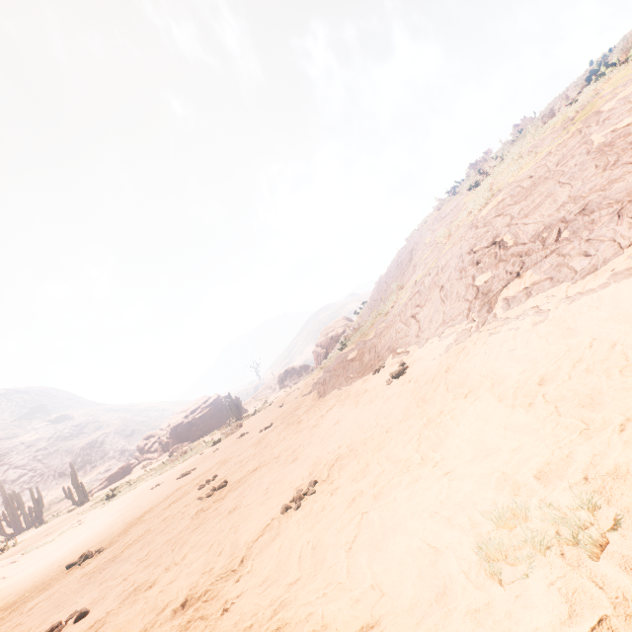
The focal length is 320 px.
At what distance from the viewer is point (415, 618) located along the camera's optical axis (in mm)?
1568

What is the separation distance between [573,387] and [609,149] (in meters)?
5.09

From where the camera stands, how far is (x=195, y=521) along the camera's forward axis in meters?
5.11

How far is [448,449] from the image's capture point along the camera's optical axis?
3098mm

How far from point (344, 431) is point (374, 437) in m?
1.34

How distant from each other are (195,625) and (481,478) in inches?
95.4

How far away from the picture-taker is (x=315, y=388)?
13.2m

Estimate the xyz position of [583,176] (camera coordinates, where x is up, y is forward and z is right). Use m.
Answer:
(2.45, 5.55, 4.69)

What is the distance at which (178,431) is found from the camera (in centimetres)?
3897

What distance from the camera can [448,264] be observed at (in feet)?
26.5

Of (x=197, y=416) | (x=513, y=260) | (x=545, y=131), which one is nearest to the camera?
(x=513, y=260)

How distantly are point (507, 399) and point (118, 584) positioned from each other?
17.3 ft

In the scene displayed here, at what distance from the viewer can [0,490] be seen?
114ft

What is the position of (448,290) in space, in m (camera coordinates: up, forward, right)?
(0.60, 7.51, 3.16)

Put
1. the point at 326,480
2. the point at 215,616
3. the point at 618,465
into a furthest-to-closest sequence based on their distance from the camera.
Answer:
the point at 326,480
the point at 215,616
the point at 618,465

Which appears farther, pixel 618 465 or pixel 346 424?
pixel 346 424

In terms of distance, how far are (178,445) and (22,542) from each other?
677 inches

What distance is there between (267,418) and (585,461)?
13.4 m

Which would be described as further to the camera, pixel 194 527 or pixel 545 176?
pixel 545 176

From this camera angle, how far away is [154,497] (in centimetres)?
1005

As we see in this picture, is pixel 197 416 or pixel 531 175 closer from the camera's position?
pixel 531 175

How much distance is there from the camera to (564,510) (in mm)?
1739

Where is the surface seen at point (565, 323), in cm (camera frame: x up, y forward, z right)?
(-9, 382, 301)
